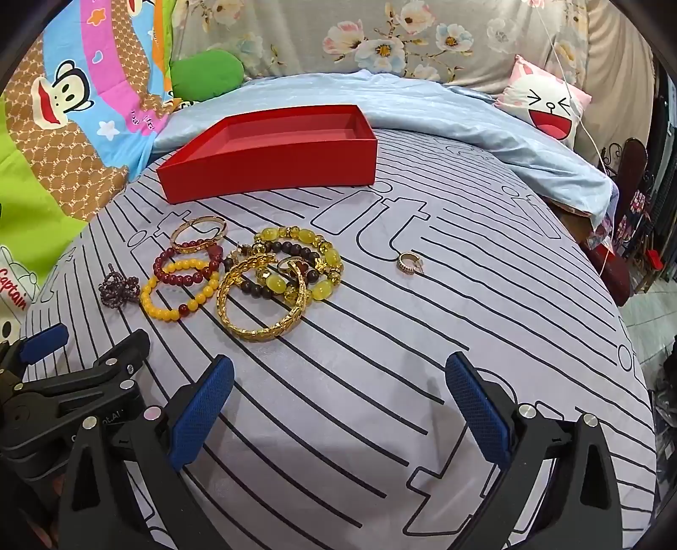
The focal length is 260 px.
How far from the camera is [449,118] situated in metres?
0.415

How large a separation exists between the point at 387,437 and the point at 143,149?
2.050 feet

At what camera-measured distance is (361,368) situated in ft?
0.435

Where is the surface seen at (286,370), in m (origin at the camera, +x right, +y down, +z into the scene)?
(-0.028, 0.046, 0.132)

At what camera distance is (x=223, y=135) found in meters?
0.376

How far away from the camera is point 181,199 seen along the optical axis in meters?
0.250

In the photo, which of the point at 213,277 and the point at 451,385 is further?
the point at 213,277

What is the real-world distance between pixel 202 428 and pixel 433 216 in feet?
0.752

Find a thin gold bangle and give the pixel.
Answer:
(199, 233)

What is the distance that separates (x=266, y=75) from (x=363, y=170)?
1.116 meters

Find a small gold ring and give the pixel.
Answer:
[411,263]

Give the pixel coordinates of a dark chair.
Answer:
(635, 178)

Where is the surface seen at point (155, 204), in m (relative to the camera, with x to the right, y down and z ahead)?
(-0.234, -0.103, 0.263)

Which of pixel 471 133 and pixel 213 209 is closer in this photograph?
pixel 213 209

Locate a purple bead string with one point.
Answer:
(116, 288)

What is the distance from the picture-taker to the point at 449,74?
2.715 ft

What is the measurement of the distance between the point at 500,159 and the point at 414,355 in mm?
498

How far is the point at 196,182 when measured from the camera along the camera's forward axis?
0.238 metres

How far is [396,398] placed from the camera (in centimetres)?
12.1

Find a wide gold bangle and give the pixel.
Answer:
(262, 305)

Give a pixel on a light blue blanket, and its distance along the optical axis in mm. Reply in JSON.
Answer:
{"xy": [423, 110], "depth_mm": 451}

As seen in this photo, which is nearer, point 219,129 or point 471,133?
point 219,129

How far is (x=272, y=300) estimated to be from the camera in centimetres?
16.4
